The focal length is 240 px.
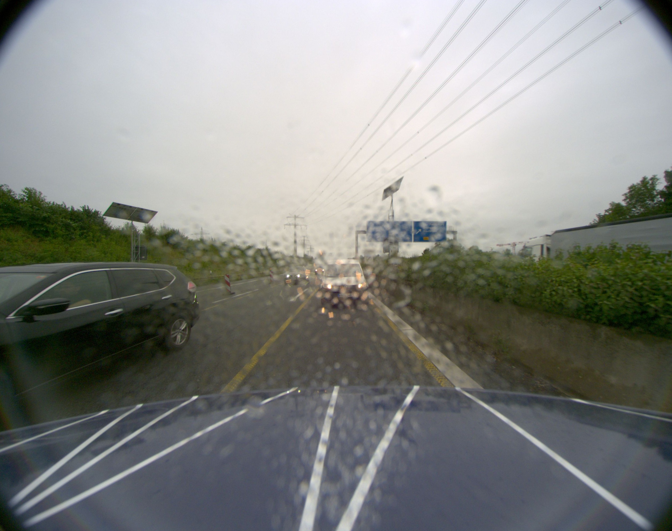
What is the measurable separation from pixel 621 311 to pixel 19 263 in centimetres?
2358

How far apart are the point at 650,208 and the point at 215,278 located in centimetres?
4544

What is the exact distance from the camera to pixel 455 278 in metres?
5.90

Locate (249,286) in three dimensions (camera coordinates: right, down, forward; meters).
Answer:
(-7.71, 1.59, 20.77)

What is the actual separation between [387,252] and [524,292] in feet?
44.7

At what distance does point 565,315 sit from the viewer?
9.18 ft

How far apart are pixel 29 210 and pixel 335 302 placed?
934 inches

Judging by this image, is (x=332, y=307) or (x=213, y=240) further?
(x=213, y=240)

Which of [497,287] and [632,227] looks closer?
[497,287]

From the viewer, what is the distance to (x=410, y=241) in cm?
4745

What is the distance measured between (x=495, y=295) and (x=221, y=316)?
26.1ft

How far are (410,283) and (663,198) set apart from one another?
3446cm

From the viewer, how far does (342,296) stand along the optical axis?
334 inches

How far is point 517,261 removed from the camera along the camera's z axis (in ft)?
117

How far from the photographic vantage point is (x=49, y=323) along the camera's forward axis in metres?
2.37

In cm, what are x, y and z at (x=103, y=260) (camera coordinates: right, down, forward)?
(-1708, -58, 1725)

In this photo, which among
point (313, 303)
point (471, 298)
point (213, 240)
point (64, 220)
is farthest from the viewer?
point (213, 240)

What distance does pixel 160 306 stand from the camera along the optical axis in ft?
13.1

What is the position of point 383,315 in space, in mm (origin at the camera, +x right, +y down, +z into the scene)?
(1483, 1526, 7620)

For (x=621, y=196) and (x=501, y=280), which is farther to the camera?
(x=621, y=196)

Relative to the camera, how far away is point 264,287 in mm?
18998

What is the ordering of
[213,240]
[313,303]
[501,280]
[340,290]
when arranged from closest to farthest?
[501,280], [340,290], [313,303], [213,240]

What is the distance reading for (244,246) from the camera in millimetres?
58332
